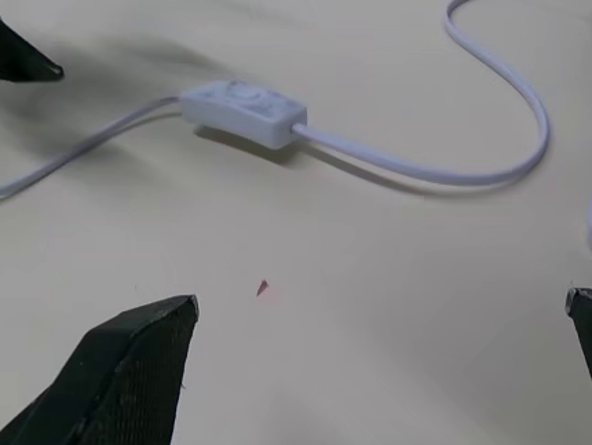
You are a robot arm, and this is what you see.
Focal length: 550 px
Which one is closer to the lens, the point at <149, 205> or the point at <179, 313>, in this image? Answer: The point at <179, 313>
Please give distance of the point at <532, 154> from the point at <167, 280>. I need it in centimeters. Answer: 15.4 cm
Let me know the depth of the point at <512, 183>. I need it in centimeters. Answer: 21.5 cm
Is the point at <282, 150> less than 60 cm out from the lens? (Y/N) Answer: Y
